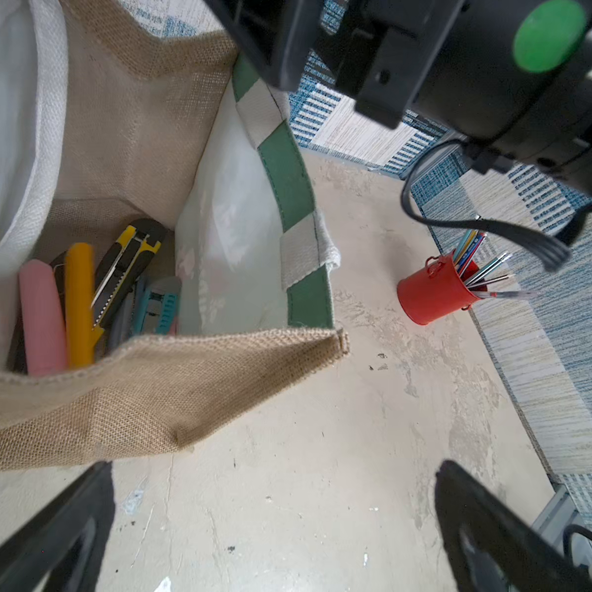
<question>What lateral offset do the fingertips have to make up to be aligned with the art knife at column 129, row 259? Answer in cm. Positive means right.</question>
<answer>-15.1</answer>
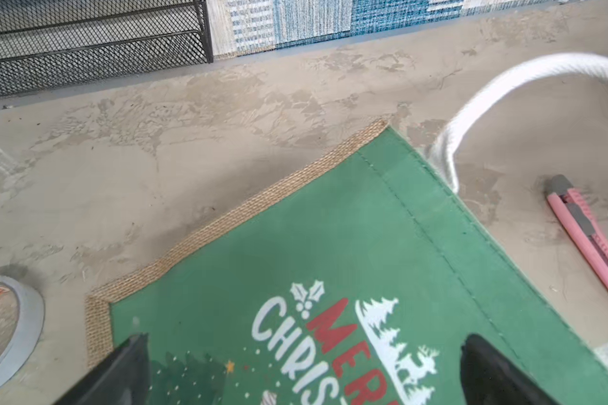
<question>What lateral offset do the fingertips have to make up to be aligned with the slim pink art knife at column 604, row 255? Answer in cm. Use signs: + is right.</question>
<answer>29.8</answer>
